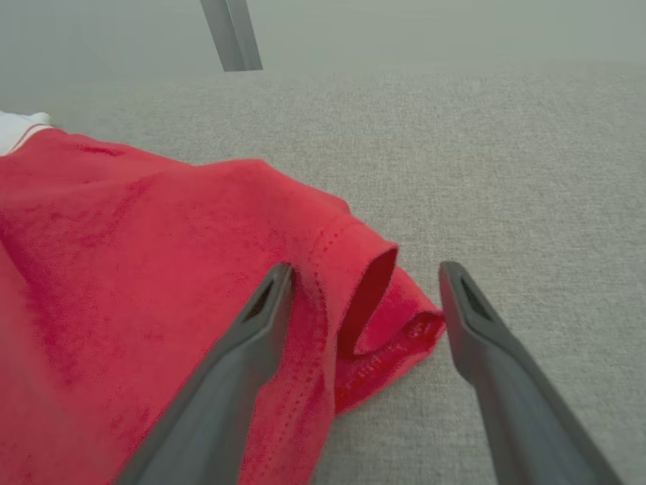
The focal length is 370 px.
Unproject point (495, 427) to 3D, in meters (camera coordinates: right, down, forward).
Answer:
(0.033, 0.035, 0.066)

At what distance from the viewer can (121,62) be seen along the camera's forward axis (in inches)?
26.86

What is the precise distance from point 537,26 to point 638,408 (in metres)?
0.61

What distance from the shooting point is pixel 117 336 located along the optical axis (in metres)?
0.15

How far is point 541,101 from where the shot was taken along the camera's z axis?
0.839 ft

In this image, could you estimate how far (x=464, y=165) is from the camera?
21.1cm

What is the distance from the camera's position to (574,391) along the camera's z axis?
0.407ft

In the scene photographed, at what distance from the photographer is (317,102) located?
0.28m

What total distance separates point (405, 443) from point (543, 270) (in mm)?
97

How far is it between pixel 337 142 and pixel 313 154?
1.9 cm

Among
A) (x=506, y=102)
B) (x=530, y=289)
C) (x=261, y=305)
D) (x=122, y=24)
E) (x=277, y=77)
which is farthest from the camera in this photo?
(x=122, y=24)

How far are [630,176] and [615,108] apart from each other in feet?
0.28

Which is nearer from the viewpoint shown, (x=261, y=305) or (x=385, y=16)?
(x=261, y=305)

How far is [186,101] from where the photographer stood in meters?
0.31

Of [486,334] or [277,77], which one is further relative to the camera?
[277,77]

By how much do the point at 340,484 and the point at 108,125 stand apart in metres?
0.29

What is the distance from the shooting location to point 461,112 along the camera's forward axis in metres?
0.25

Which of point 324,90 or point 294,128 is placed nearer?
point 294,128

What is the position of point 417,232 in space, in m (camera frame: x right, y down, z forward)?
(0.048, -0.005, 0.181)

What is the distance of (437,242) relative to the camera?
0.573 feet

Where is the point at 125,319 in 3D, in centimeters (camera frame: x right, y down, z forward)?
(-7.7, 3.0, 14.8)

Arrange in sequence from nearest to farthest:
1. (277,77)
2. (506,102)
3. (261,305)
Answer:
(261,305) → (506,102) → (277,77)

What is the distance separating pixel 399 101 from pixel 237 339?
0.792 ft
